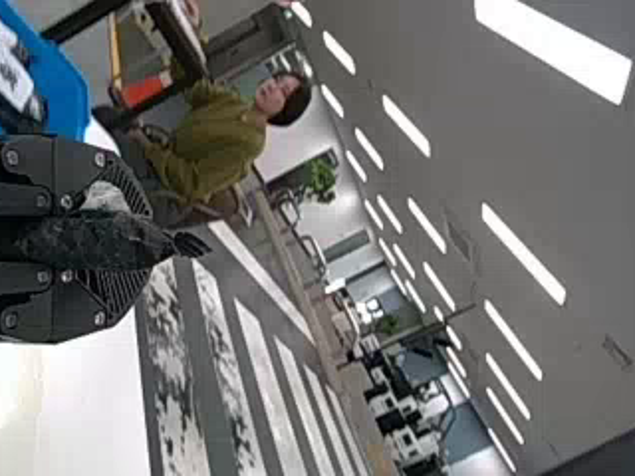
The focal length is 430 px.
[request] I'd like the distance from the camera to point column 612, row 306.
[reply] Roughly 3.55 m.
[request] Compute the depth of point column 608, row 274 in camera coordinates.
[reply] The camera is 3.37 m from point column 608, row 274.
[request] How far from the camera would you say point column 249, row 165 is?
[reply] It's 1.74 m away.
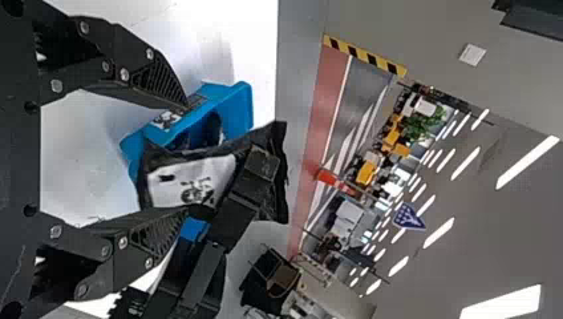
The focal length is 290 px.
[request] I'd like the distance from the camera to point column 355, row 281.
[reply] Roughly 7.93 m.
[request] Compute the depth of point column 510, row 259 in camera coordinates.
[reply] The camera is 3.44 m from point column 510, row 259.
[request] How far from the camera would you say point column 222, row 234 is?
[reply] It's 0.25 m away.
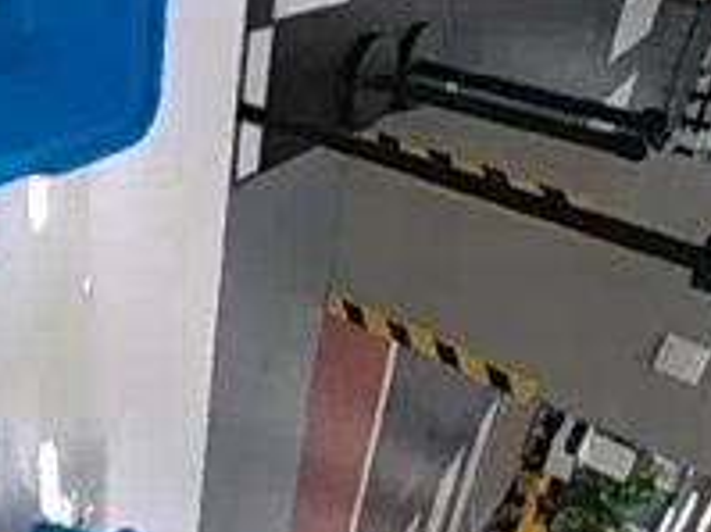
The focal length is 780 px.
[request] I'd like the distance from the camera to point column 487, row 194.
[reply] Roughly 1.70 m.
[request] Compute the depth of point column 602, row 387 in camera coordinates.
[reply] The camera is 2.58 m from point column 602, row 387.
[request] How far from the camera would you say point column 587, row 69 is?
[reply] It's 5.93 m away.
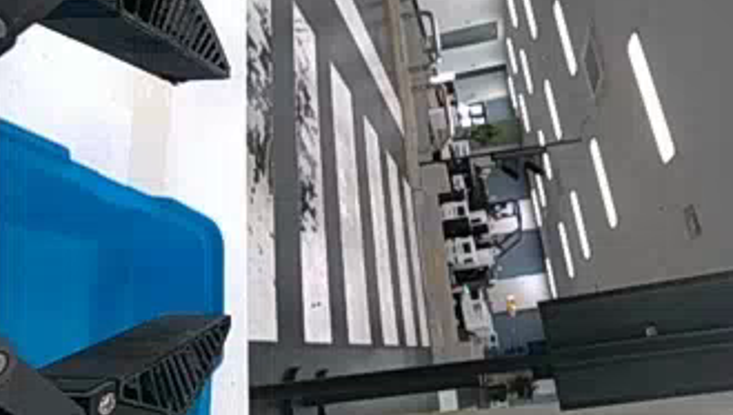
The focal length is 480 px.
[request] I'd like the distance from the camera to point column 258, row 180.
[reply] Roughly 2.41 m.
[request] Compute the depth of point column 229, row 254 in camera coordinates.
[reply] The camera is 0.59 m from point column 229, row 254.
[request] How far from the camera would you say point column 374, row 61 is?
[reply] It's 5.96 m away.
